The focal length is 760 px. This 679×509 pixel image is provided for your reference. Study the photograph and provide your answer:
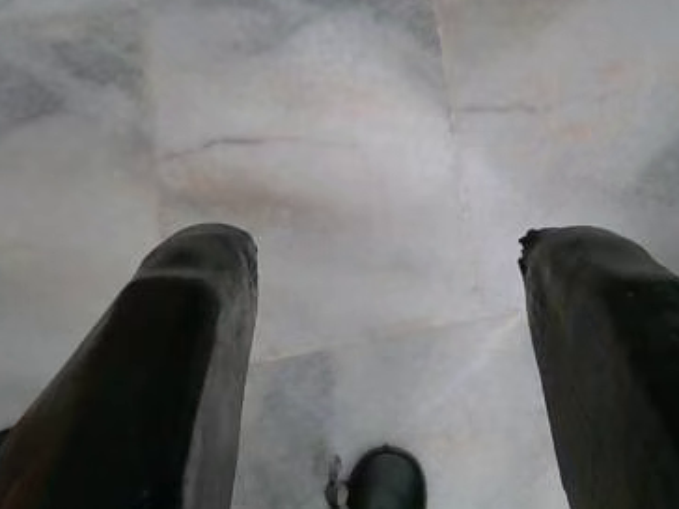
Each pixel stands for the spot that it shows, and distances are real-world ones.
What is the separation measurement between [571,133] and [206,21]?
35.5cm

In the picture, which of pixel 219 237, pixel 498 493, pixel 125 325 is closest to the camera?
pixel 125 325

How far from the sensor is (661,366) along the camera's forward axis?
0.211ft

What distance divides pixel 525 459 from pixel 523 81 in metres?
0.335

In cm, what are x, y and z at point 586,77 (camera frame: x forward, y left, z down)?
(67.7, -22.7, -16.3)

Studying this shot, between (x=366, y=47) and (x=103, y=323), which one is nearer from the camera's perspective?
(x=103, y=323)

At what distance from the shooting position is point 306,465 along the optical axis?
0.666m

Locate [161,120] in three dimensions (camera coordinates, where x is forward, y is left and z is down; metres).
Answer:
(0.693, 0.165, -0.125)

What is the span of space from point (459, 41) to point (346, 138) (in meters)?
0.139

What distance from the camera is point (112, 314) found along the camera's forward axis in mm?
73

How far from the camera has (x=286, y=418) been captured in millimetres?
669

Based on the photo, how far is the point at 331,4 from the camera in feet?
2.271

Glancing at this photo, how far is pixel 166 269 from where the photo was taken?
79mm

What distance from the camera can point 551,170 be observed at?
2.207 ft

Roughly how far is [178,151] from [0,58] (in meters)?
0.197

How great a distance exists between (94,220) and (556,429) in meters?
0.651

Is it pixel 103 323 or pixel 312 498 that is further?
pixel 312 498

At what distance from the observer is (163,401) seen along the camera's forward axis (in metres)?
0.063

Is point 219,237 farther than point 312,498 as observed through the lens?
No

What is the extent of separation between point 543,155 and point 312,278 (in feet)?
0.775

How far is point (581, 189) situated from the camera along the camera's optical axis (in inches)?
26.41

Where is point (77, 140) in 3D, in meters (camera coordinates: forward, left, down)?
(0.696, 0.244, -0.106)

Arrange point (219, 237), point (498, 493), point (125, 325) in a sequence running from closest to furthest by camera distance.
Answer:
1. point (125, 325)
2. point (219, 237)
3. point (498, 493)
